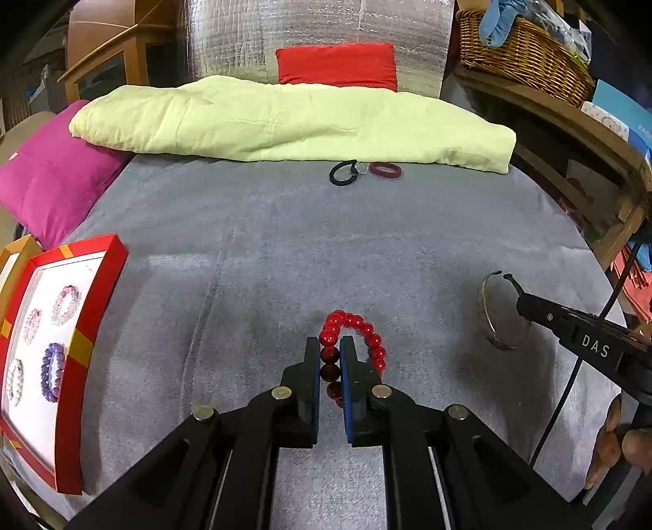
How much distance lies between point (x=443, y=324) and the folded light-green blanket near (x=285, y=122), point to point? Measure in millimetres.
352

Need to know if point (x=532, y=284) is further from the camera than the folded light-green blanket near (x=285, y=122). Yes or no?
No

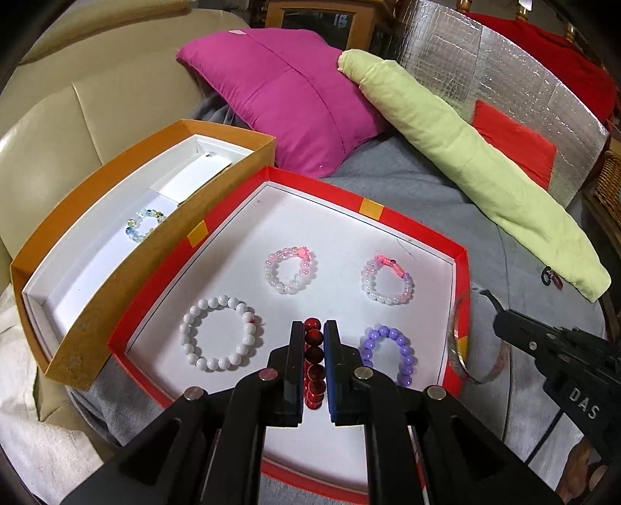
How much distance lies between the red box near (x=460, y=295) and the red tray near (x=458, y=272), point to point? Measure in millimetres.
38

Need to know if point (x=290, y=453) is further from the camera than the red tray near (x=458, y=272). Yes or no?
No

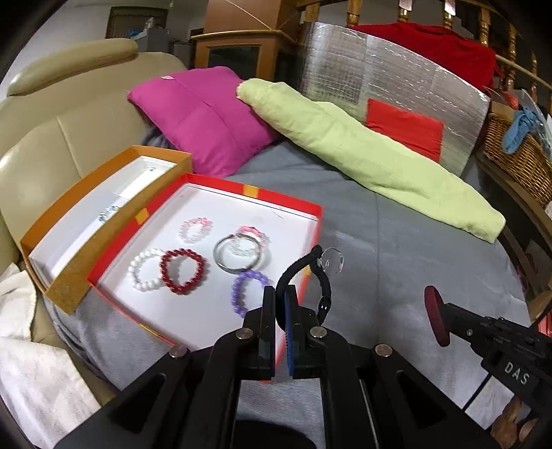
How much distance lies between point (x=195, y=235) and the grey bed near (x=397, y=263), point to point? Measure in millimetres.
332

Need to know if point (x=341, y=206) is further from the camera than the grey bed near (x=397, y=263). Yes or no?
Yes

